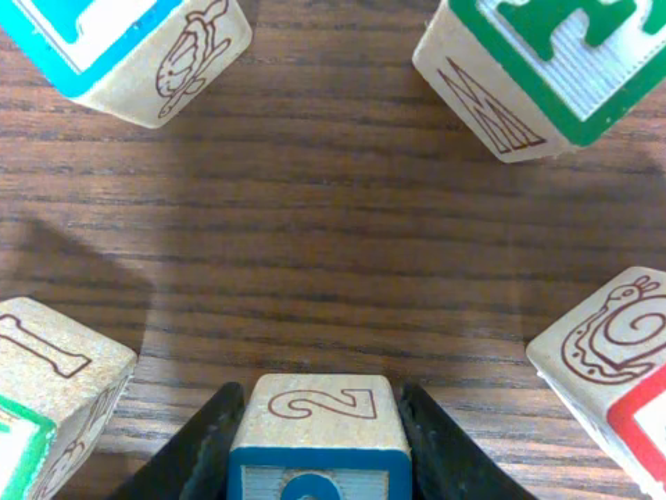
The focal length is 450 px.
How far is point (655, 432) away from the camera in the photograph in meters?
0.07

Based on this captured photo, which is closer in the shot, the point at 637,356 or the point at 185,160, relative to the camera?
the point at 637,356

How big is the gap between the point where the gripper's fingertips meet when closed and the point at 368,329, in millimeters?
21

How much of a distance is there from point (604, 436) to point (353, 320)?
50mm

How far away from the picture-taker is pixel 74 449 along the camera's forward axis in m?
0.09

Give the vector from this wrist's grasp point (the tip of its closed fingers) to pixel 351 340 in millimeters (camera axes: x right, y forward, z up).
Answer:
(9, 5, 14)

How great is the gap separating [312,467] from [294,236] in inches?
1.80

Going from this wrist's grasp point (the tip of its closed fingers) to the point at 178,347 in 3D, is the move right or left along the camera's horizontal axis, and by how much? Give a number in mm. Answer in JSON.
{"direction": "left", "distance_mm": 30}

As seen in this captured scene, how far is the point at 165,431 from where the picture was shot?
0.10m

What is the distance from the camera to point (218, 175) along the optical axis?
0.314ft

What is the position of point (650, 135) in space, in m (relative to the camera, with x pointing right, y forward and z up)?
(0.065, 0.094, 0.023)

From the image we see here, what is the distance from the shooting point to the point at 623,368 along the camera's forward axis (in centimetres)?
7.4

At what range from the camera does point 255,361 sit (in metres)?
0.10

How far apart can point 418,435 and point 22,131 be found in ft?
0.33

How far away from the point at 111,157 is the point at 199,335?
43mm

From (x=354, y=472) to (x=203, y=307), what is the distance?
48 mm

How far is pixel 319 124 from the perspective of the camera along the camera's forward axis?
94 millimetres

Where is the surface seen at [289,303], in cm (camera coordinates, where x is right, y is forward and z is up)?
(-1.0, 9.9, -1.2)

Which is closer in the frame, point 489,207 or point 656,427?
point 656,427

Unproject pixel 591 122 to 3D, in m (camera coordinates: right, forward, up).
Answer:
(0.036, 0.064, 0.018)

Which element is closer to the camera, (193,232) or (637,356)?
(637,356)

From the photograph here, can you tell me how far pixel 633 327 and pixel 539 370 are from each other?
0.85 inches

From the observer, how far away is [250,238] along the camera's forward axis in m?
0.10

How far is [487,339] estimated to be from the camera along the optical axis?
9.9 cm

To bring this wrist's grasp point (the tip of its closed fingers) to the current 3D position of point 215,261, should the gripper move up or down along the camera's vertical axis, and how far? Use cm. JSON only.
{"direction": "up", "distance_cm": 3.1}
